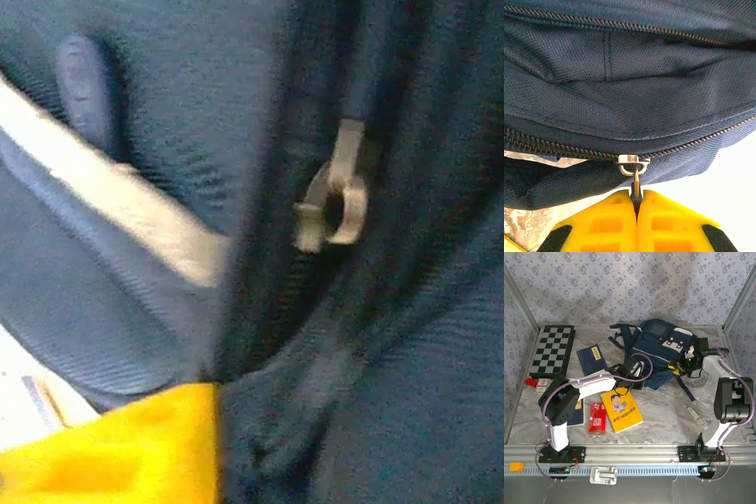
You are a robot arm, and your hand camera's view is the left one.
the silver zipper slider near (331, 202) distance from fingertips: 4 cm
